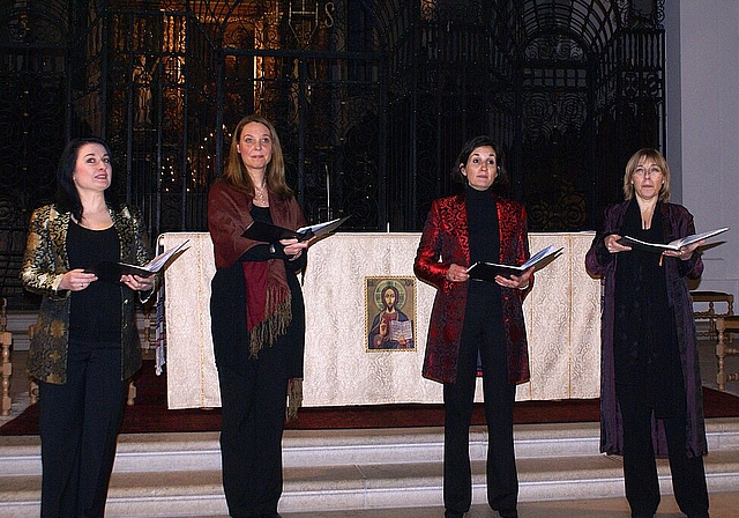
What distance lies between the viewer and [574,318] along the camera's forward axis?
5883 millimetres

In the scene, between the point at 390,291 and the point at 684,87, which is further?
the point at 684,87

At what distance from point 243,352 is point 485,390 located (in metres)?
1.15

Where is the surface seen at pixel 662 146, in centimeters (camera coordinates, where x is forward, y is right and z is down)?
(1036, 353, -136)

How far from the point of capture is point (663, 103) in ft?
33.6

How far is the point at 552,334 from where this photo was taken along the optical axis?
583 cm

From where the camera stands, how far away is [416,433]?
16.7ft

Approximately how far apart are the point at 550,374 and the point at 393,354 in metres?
1.10

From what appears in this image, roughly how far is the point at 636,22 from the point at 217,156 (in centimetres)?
601

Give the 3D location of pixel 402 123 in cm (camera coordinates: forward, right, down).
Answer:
(943, 36, -149)

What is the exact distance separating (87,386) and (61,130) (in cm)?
842

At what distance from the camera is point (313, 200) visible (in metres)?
10.4

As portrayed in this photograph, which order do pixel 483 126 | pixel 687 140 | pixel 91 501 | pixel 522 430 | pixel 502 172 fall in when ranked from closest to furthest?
1. pixel 91 501
2. pixel 502 172
3. pixel 522 430
4. pixel 483 126
5. pixel 687 140

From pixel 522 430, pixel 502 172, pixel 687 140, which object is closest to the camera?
pixel 502 172

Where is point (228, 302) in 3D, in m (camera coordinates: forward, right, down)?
(3.97, -0.65, 0.20)

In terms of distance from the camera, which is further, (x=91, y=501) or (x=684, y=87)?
(x=684, y=87)

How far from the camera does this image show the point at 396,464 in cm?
496

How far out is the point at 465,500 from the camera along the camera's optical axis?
403 cm

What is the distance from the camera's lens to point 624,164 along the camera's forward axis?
9.93 meters

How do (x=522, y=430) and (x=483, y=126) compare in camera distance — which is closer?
(x=522, y=430)

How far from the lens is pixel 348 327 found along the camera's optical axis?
5.61 metres

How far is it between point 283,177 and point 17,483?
2.14 m

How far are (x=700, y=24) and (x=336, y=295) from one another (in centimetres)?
718
